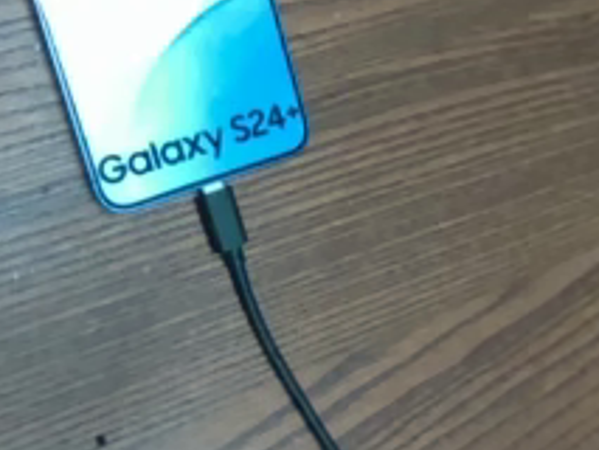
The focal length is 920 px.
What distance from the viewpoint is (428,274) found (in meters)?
0.341

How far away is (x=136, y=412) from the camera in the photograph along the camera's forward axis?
0.973 ft

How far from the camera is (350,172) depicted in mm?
325

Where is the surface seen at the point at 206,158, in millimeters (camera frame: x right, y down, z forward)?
(-30, -21, 294)

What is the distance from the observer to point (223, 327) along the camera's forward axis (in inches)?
12.11

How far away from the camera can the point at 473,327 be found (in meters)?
0.350

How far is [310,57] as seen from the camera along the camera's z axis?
0.316m

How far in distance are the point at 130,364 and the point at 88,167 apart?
6.6 centimetres

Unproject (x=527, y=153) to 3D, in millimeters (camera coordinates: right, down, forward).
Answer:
(87, -27, 356)

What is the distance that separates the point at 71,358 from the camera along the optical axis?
287 mm

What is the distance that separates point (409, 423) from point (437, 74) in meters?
0.129

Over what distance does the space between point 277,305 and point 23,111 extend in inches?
4.16

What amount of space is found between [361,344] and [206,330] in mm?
59

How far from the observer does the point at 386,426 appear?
336 millimetres

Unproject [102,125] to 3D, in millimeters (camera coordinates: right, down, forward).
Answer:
(-61, -31, 280)

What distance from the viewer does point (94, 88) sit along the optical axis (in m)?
0.278

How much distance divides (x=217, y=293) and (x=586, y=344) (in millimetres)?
160

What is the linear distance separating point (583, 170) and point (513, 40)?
0.196ft
